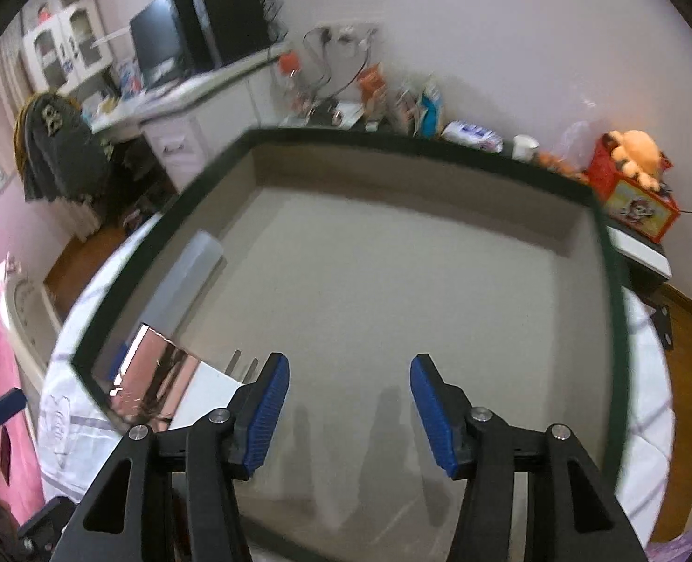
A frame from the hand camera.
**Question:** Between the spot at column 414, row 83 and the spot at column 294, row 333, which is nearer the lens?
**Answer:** the spot at column 294, row 333

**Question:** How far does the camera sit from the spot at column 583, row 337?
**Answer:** 11.7cm

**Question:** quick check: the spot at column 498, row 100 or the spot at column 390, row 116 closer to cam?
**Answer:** the spot at column 498, row 100

